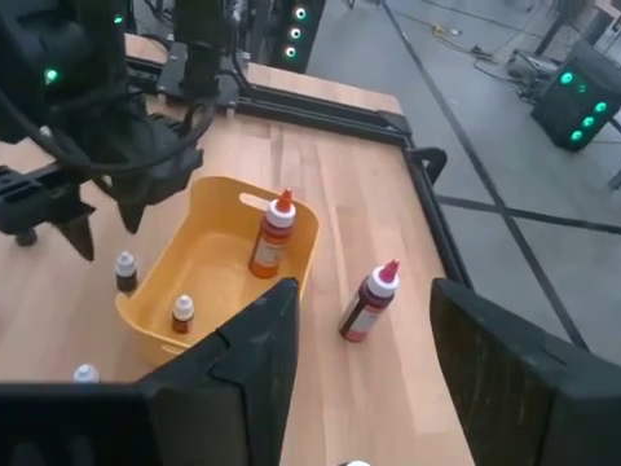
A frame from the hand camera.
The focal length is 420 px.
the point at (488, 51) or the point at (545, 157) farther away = point at (488, 51)
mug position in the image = not in view
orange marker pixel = orange marker not found
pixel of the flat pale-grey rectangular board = no flat pale-grey rectangular board in view
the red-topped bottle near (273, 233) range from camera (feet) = 1.4
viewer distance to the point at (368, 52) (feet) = 11.5
